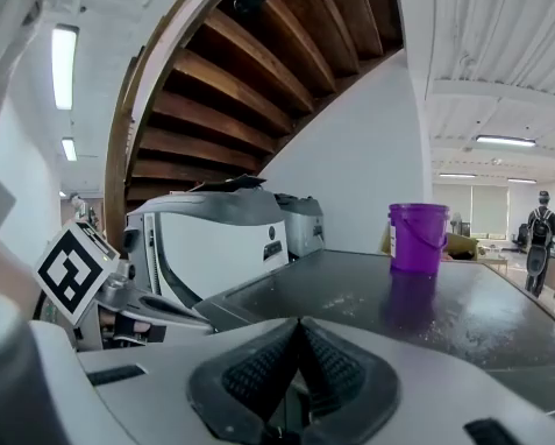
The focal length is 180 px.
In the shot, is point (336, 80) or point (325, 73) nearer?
point (325, 73)

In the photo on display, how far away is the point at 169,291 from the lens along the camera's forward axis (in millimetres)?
526

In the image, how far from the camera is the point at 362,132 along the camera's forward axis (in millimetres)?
1317

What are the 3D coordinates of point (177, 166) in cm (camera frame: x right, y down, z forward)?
(-88.6, -49.5, 144.8)

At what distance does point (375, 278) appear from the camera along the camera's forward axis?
34.3 cm

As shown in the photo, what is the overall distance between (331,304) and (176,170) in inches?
64.69

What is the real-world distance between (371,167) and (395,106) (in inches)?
23.29

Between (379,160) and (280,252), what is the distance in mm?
1180

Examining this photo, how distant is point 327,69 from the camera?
116.5 cm

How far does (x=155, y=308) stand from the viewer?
0.18m

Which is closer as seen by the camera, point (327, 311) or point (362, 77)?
point (327, 311)

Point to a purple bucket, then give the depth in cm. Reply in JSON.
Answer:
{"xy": [418, 238], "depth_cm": 34.1}

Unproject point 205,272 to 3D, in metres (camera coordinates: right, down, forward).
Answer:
(-0.217, 0.144, 0.501)

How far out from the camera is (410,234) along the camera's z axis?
354 millimetres

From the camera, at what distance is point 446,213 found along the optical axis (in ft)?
1.02

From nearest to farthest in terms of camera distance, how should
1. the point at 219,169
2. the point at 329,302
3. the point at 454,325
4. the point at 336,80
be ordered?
the point at 454,325
the point at 329,302
the point at 336,80
the point at 219,169

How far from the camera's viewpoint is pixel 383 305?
232mm

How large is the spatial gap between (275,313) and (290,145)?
1727 millimetres

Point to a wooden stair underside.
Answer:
[257, 64]
